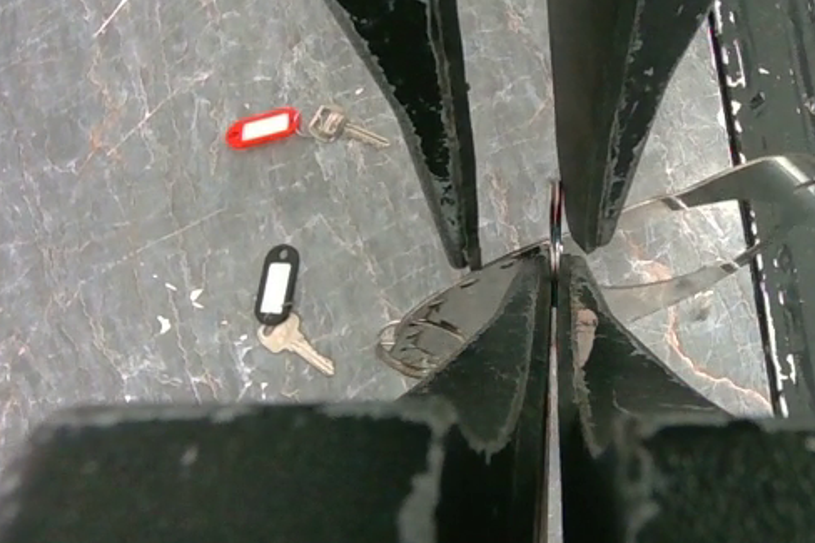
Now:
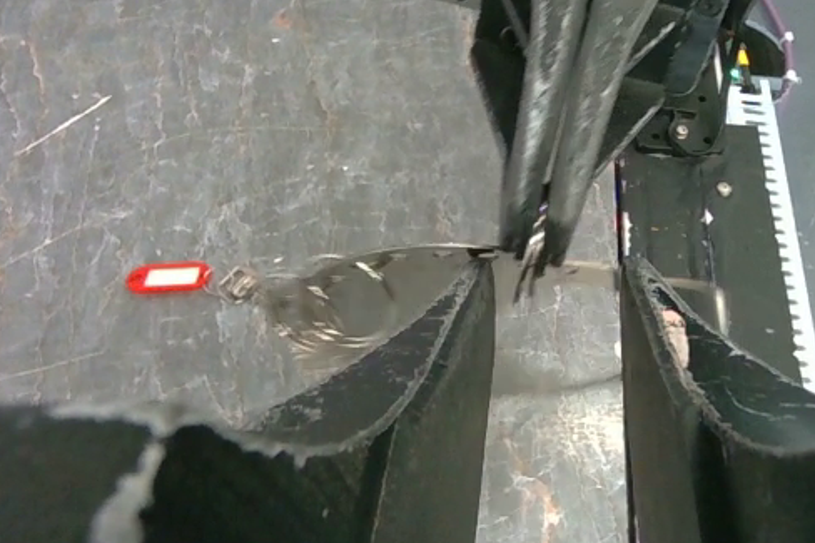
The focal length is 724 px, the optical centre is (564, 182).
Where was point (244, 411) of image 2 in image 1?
[364, 242]
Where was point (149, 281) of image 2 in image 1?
[246, 135]
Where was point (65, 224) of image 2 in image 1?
[158, 95]
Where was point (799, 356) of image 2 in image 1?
out of view
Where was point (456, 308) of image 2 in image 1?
on the gripper
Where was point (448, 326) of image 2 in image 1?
on the gripper
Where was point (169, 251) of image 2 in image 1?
[256, 102]
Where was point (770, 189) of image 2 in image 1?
out of view
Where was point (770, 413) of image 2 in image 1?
on the gripper
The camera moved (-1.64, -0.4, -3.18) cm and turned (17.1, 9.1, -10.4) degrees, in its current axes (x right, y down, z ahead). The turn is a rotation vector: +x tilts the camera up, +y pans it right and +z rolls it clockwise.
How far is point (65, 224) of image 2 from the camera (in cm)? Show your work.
Same point in image 1: (158, 95)
Lens distortion: small
Without the rotation = (158, 95) rotated by (-17.1, -9.1, 10.4) degrees = (0, 223)
Shift in x = 0 - 65 = -65 px
Pixels from centre = 0 - 564 = -564 px
Depth = (focal length * move right - pixels from centre * move ahead) / shift = (724 * (-1.64) - (-564) * (-3.18)) / (-65) = (-1187.36 - 1793.52) / (-65) = -2980.88 / (-65) = 45.9 cm
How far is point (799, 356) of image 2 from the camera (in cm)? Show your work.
Same point in image 1: out of view, so can't triangulate
Estimated depth ≈ 47.5 cm
